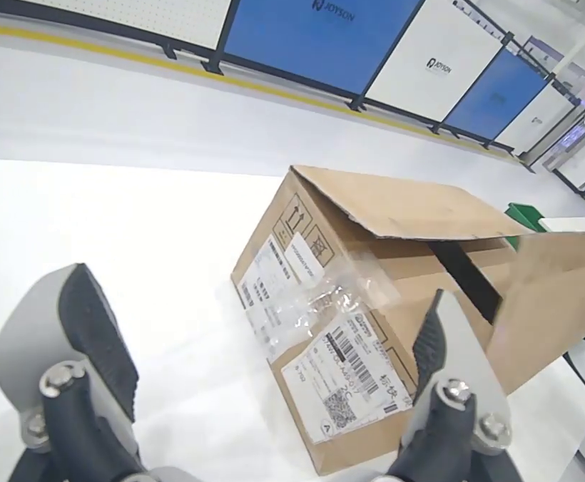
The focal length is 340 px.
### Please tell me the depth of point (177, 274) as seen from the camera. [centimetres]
37.4 cm.

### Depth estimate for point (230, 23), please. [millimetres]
2302 mm.

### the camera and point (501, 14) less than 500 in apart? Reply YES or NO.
YES.

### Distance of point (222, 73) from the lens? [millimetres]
2505 mm.

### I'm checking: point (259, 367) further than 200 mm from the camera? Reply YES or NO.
YES.

